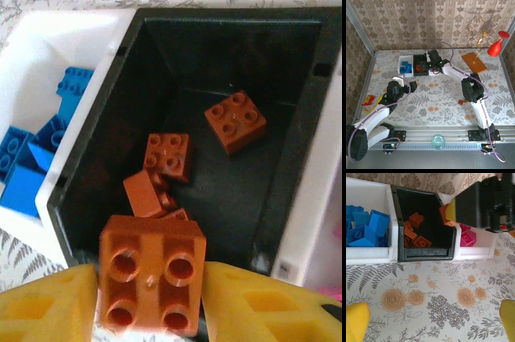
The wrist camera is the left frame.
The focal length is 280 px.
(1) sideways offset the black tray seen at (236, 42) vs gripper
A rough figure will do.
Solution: 53 millimeters to the right
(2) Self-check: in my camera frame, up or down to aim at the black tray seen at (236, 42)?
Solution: Up
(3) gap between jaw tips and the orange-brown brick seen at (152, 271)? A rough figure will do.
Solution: Around 12 millimeters
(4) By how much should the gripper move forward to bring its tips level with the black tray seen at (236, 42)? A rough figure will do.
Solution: Around 110 millimeters
